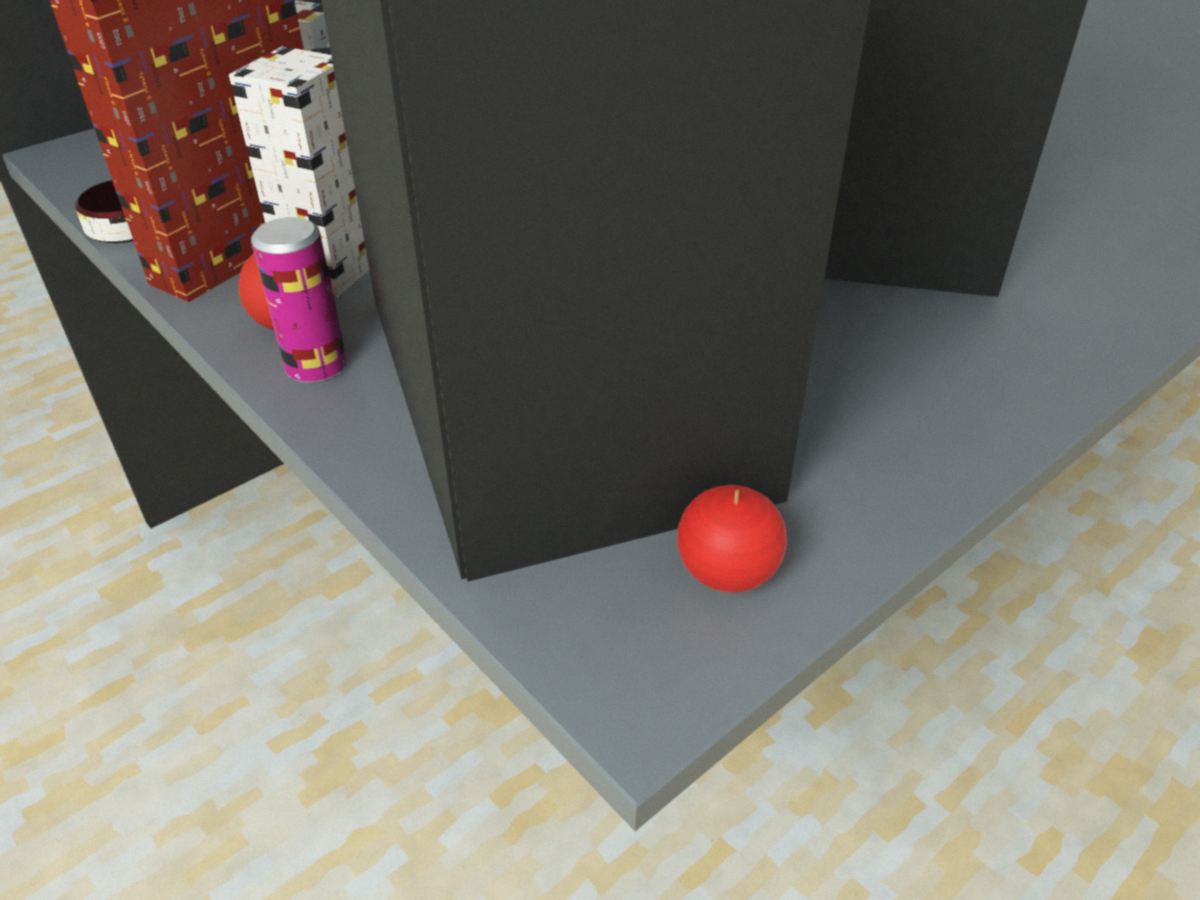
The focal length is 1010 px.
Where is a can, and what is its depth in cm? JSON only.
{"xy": [300, 298], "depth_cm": 80.9}
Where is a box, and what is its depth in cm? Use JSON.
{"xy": [302, 152], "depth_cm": 87.6}
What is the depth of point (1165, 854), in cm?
120.8
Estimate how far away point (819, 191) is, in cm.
58.6
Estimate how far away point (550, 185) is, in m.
0.528
